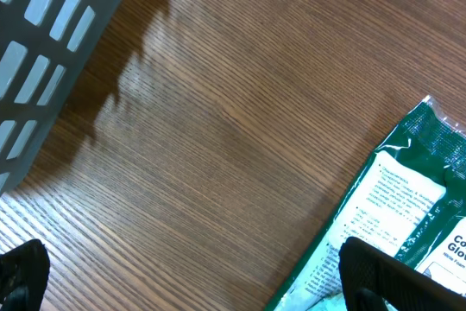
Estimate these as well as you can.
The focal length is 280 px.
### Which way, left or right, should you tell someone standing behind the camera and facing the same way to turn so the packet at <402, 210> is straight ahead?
Right

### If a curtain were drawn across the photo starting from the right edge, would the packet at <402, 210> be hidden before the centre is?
Yes

